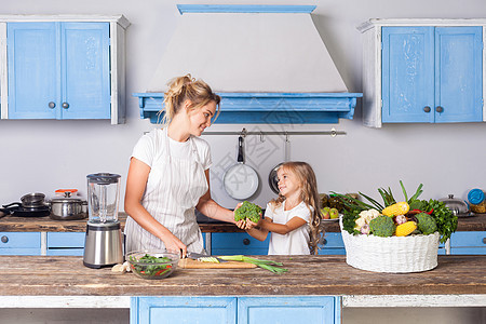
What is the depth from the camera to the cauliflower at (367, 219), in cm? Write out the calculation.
Edges: (374, 209), (358, 231)
True size parallel to the image plane ≈ 11.0 cm
Apparent size = √((374 - 358)² + (231 - 209)²) = 27 px
Focal length ≈ 560 px
Distance = focal length × true size / apparent size = 560 × 11.0 / 27 = 228.1 cm
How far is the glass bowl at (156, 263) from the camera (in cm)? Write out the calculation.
Edges: (126, 260), (178, 262)
True size parallel to the image plane ≈ 19.7 cm
Apparent size = √((178 - 126)² + (262 - 260)²) = 52 px
Distance = focal length × true size / apparent size = 560 × 19.7 / 52 = 212.2 cm
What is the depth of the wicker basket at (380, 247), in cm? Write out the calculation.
Edges: (342, 240), (438, 257)
True size parallel to the image plane ≈ 38.5 cm
Apparent size = √((438 - 342)² + (257 - 240)²) = 97 px
Distance = focal length × true size / apparent size = 560 × 38.5 / 97 = 222.3 cm
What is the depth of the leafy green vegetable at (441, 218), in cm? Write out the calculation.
Edges: (427, 200), (445, 242)
True size parallel to the image plane ≈ 18.6 cm
Apparent size = √((445 - 427)² + (242 - 200)²) = 46 px
Distance = focal length × true size / apparent size = 560 × 18.6 / 46 = 226.4 cm
